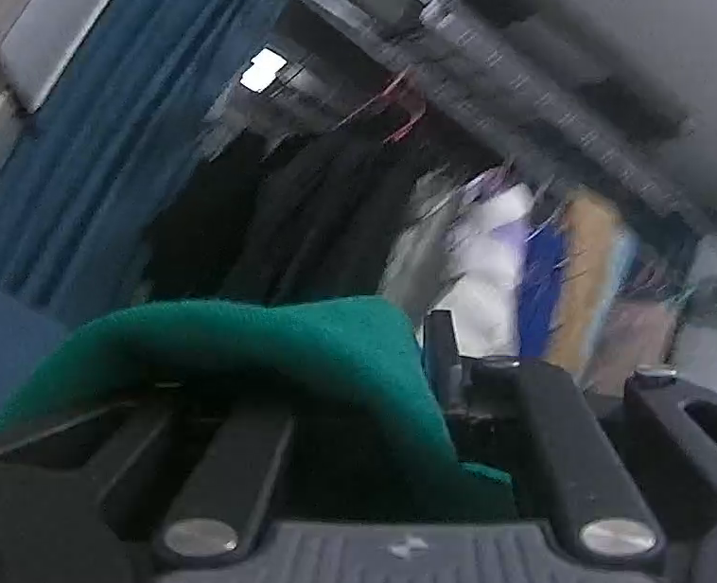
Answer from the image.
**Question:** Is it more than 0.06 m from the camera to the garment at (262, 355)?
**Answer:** Yes

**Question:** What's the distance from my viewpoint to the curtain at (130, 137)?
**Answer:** 2.25 m

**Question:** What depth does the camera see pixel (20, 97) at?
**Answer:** 1.49 m

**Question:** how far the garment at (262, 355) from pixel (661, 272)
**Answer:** 2.32 m

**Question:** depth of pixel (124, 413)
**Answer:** 0.09 m

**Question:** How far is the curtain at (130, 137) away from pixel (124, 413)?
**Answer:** 2.34 m

